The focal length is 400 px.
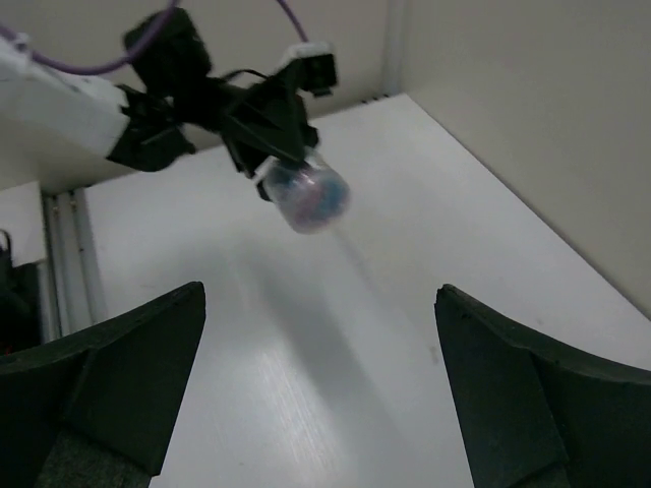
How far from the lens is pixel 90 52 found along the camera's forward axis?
2.027 ft

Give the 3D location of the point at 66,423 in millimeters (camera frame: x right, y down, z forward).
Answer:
(-50, 34, 74)

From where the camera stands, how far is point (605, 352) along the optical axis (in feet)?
1.77

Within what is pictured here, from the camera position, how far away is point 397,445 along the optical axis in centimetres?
46.9

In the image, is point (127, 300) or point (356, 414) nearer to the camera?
point (356, 414)

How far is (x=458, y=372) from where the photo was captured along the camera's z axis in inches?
4.83

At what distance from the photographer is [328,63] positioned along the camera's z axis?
1.375 feet

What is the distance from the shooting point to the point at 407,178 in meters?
0.75

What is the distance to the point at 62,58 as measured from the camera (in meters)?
0.61

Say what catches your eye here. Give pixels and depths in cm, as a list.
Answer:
- tub (305, 195): 31.1 cm

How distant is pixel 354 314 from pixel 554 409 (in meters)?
0.51

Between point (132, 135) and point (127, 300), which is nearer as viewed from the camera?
point (132, 135)

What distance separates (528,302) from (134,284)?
590 millimetres

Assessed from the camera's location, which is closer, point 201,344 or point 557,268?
point 201,344

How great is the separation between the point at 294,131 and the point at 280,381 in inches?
12.83

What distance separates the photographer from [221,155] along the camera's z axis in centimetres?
78.3

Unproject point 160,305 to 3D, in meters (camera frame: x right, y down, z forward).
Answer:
(-0.052, 0.019, 0.118)

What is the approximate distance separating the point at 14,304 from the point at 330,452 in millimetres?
452
